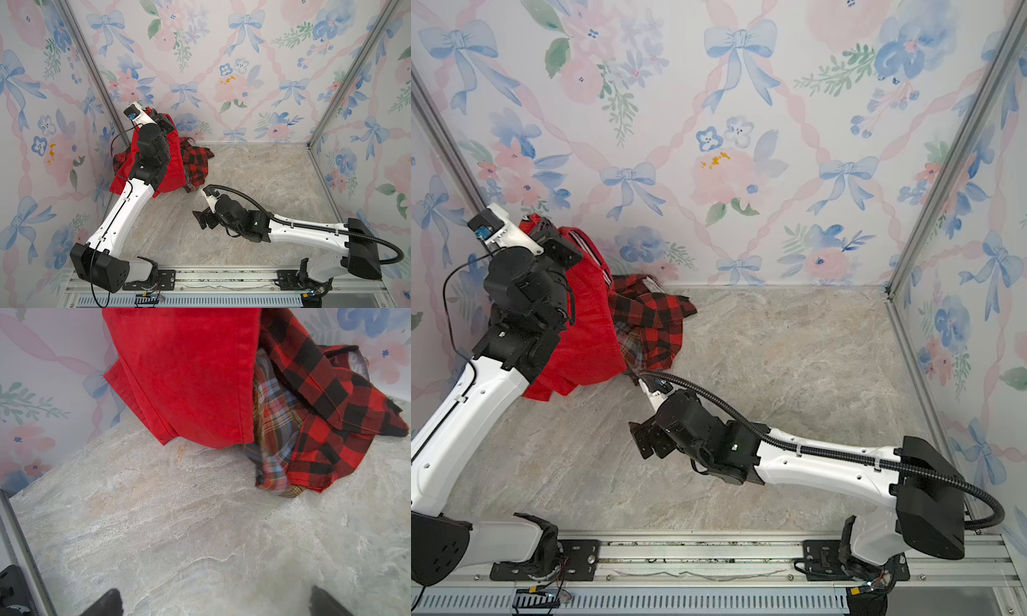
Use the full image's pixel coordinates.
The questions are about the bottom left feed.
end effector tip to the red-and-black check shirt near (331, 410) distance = 365 mm
